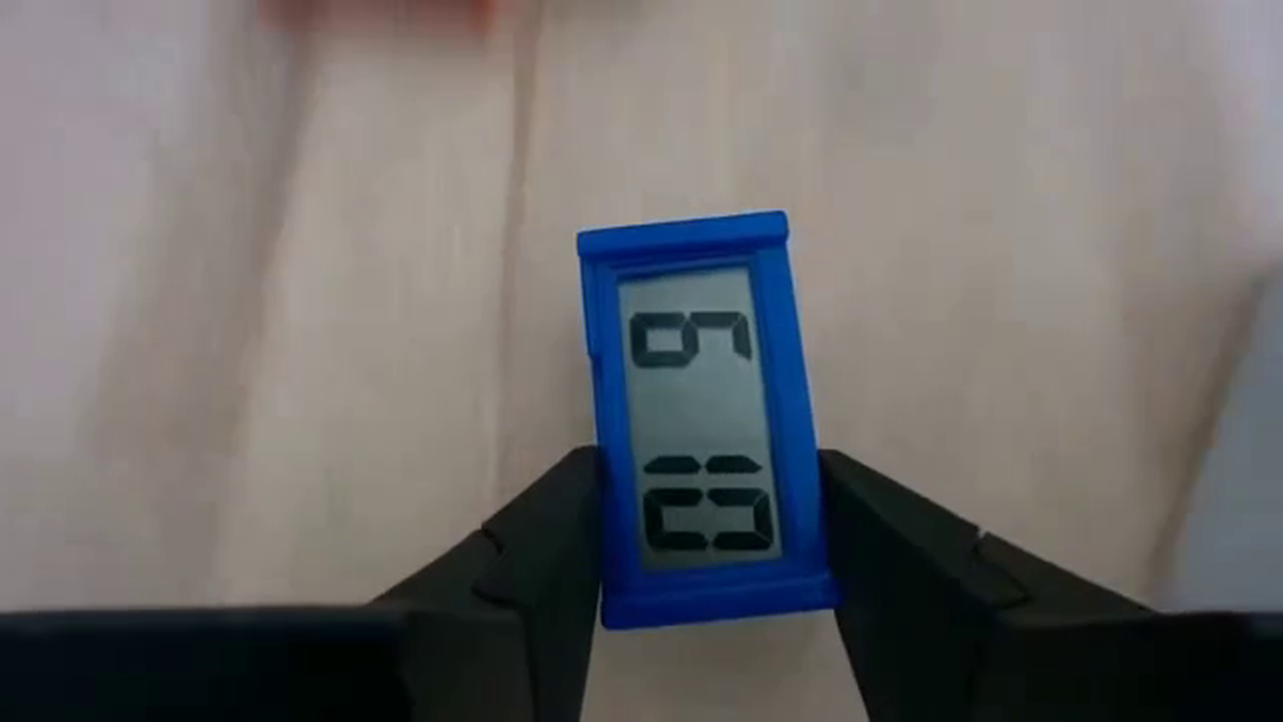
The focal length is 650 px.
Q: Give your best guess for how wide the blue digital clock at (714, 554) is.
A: 3.2 cm
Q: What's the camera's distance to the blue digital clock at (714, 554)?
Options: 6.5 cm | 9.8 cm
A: 9.8 cm
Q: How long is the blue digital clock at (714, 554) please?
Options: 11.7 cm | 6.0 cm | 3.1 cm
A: 6.0 cm
